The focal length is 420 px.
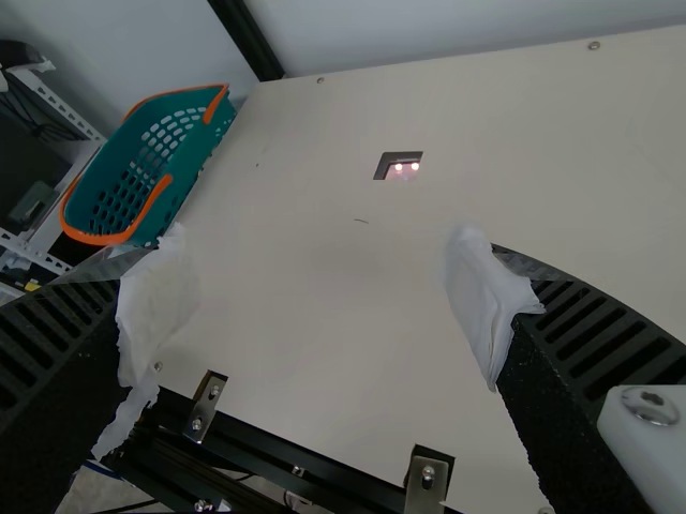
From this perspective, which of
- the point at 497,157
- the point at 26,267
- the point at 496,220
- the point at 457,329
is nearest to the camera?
the point at 457,329

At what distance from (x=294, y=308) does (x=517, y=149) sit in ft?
1.122

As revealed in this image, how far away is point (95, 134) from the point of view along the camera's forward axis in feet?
4.090

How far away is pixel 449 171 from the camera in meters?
0.545

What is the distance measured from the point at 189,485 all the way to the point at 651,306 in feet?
1.688

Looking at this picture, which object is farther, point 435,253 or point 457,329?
point 435,253

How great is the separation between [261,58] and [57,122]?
820 mm

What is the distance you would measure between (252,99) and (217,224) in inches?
12.06

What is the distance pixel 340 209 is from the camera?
0.588 metres

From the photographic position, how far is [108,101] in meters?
1.214

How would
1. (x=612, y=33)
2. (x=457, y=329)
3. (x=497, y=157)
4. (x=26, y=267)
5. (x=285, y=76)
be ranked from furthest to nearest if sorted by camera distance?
(x=26, y=267) > (x=285, y=76) > (x=612, y=33) > (x=497, y=157) > (x=457, y=329)

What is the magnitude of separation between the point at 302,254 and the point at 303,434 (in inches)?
9.12

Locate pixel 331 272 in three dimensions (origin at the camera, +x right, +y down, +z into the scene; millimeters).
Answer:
(-15, 21, 539)

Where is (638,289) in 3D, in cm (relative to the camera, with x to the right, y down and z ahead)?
(27.3, 3.1, 38.6)

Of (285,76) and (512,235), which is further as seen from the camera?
(285,76)

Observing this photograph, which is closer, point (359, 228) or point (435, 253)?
point (435, 253)

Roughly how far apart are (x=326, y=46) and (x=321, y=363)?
1.947 ft

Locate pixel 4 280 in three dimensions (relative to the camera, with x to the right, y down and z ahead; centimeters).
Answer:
(-111.3, 7.8, 136.6)

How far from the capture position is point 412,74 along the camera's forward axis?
67.5 centimetres

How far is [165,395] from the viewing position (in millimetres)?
550

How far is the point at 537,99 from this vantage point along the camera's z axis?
1.790 ft

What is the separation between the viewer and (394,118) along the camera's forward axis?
2.093 feet

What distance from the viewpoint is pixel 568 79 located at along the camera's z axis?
0.541 meters
